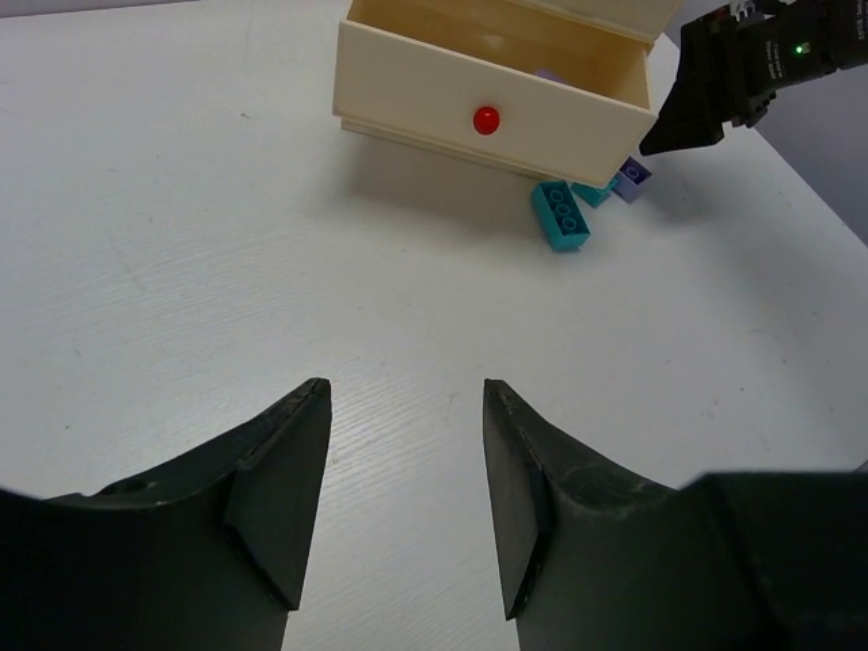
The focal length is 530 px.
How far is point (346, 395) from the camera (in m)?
0.390
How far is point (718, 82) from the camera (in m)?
0.447
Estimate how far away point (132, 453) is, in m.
0.341
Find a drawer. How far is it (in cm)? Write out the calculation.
Pixel: (423, 64)
Endpoints: (339, 41), (653, 120)
Apparent span = √((653 - 339)² + (120 - 41)²) = 324 px
Actual span ≈ 22.0 cm
Distance = focal length × actual span / apparent span = 530 × 22.0 / 324 = 36.0 cm
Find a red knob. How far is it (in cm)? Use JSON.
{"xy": [486, 121], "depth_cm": 38.0}
